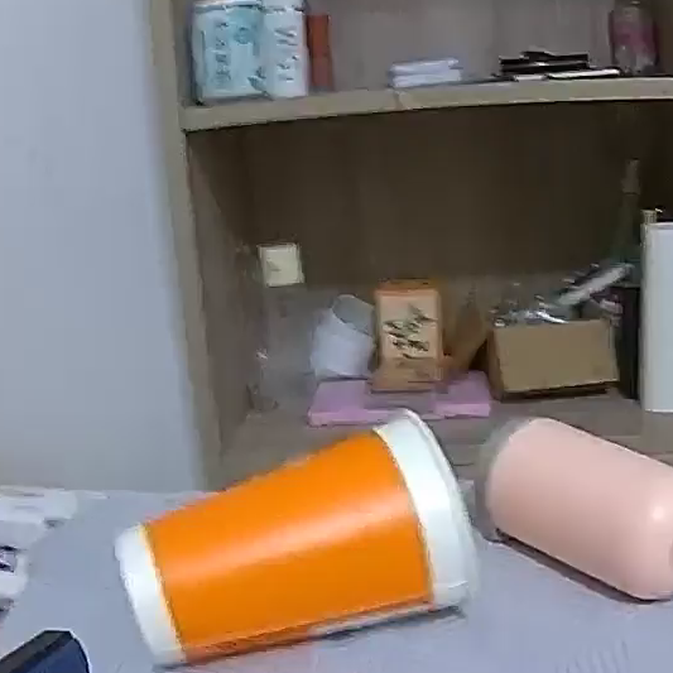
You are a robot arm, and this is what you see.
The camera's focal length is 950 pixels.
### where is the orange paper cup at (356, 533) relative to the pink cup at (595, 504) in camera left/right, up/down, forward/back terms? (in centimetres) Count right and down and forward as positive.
-10.7, 0.7, -4.0

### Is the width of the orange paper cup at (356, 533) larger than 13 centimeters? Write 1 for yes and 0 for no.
0

